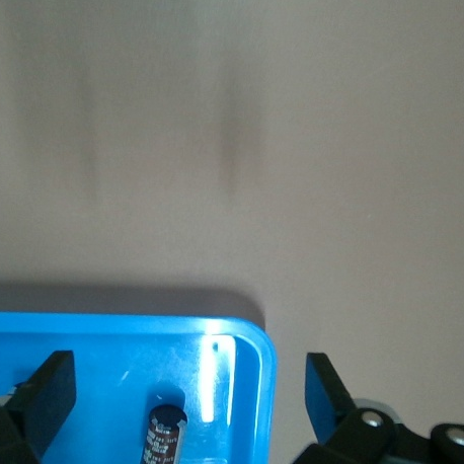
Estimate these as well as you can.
<question>Determine the axial distance between the fingertips and the capacitor. Report lengths in centimetres. Format: JSON</question>
<answer>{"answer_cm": 11.0}</answer>
<question>how do i move the hand so it points straight at the capacitor, left/right and up/down
Report lengths in centimetres. Format: JSON Positive means left and up.</question>
<answer>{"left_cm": 2.6, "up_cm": -9.9}</answer>
